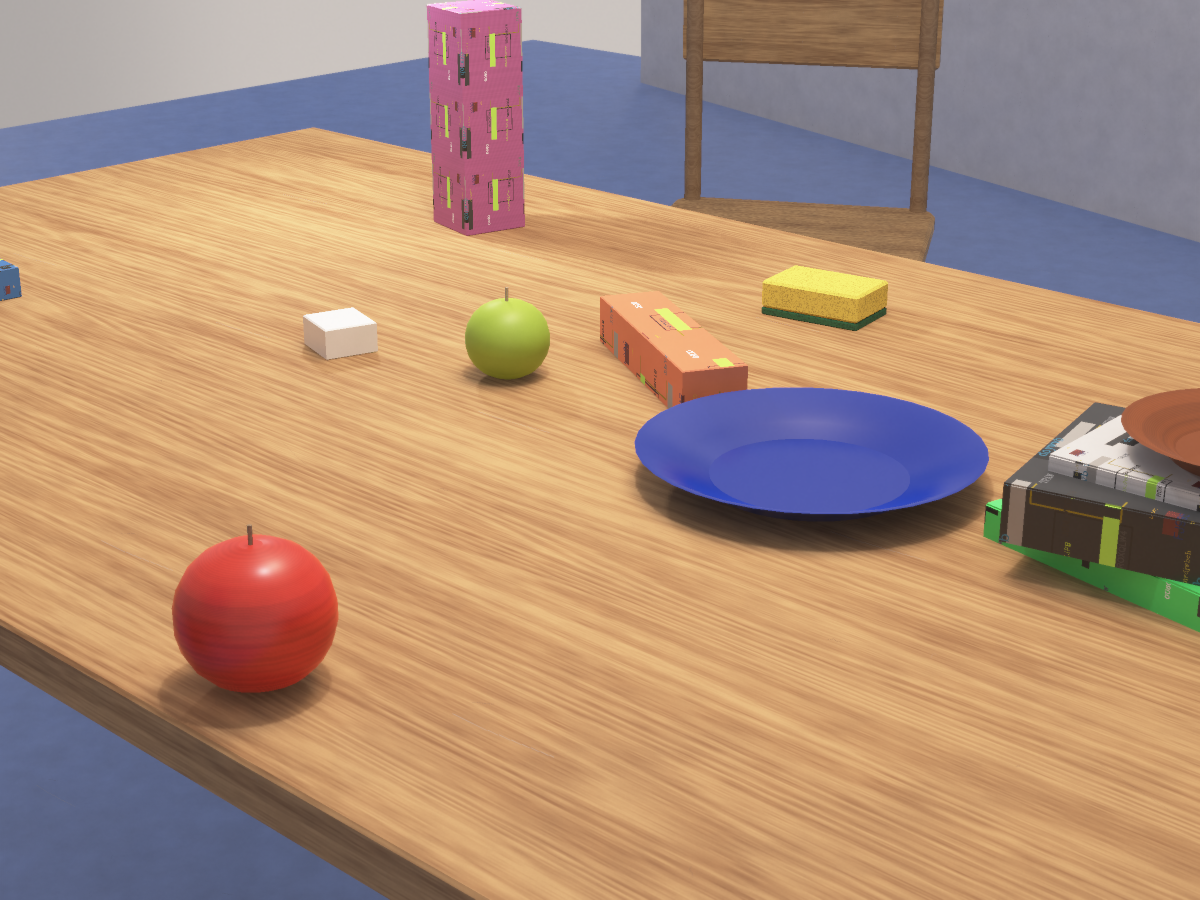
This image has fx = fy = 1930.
Operator: i need the depth for the plate located at <811, 452>
In metres, please. No need to be exact. Tell me briefly.
Robot: I'd say 1.3 m.
Operator: The sponge located at <825, 297> is how far from the plate located at <811, 452> (metres)? No need to be exact. Tell me briefly.
Robot: Approximately 0.3 m.
Operator: Q: distance between the point at <989, 254> and the box located at <668, 348> (metres)? No need to be exact. Tell me briefly.
Robot: Best guess: 3.5 m.
